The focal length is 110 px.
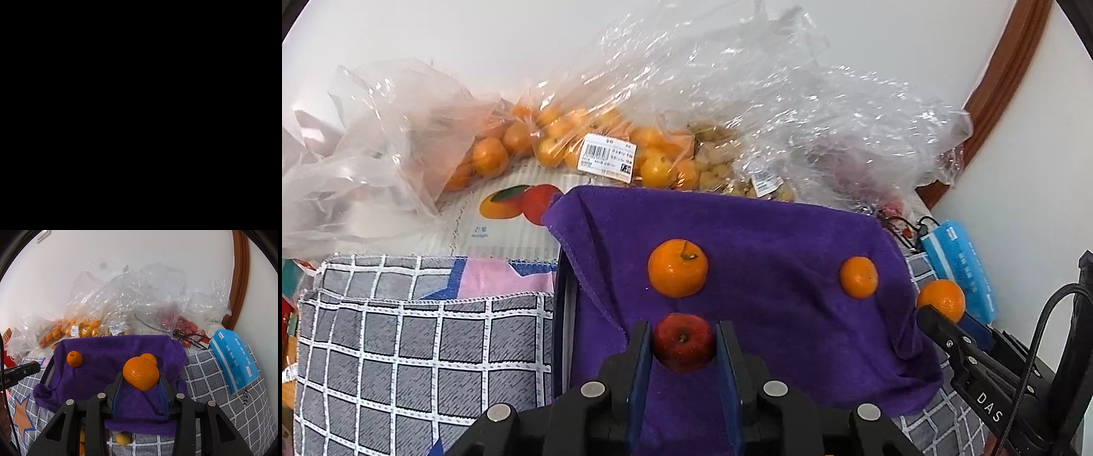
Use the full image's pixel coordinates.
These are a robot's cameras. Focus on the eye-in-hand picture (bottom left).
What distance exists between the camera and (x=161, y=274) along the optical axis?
15.9 cm

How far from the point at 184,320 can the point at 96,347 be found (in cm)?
27.3

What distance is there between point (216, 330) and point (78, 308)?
1.360 feet

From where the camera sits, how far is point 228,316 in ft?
1.20

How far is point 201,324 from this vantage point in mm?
305

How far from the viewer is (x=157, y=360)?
24.4 centimetres

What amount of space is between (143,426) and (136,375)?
9.0 cm

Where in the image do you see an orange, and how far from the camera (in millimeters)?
(141, 375), 104 millimeters

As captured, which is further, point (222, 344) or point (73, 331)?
point (73, 331)

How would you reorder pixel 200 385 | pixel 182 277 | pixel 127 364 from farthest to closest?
pixel 200 385
pixel 182 277
pixel 127 364

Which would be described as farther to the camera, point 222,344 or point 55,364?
point 55,364

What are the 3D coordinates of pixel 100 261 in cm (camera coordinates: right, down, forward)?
(-13.5, -28.7, 24.9)

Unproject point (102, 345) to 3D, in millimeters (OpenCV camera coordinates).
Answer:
(-101, -8, 271)

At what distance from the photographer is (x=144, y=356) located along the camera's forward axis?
0.22 metres

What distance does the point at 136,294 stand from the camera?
23.0 centimetres

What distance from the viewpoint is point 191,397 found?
0.592ft

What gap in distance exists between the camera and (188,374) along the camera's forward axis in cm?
21.9

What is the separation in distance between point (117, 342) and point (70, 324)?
21.8cm
